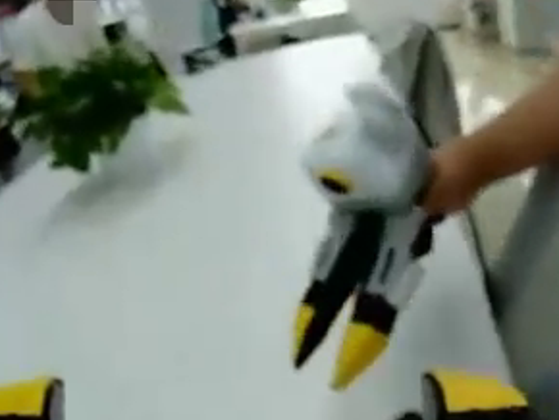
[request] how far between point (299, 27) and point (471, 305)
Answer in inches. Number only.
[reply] 118.1
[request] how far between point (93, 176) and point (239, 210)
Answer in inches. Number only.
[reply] 20.2
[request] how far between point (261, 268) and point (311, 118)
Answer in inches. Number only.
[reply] 20.2
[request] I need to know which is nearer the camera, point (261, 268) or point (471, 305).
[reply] point (471, 305)
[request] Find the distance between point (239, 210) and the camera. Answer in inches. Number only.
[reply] 25.1
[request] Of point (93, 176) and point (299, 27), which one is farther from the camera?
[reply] point (299, 27)
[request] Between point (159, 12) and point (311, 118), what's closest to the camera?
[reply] point (311, 118)
